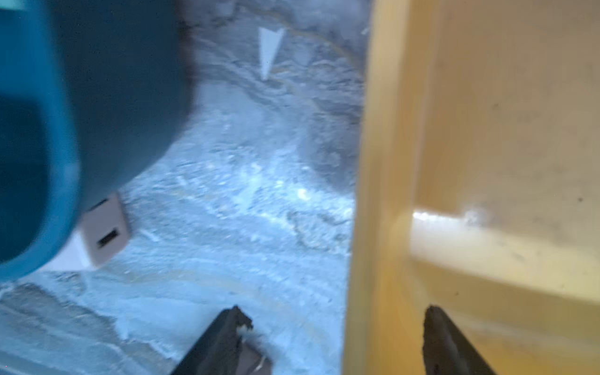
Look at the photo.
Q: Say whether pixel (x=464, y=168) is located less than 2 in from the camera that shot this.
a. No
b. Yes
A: a
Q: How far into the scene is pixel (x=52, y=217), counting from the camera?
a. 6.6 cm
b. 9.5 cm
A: b
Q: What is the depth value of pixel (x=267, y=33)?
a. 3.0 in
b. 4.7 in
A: b
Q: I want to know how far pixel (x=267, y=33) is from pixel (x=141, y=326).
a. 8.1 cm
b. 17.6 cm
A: b
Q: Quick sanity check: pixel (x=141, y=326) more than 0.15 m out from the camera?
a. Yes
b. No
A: a
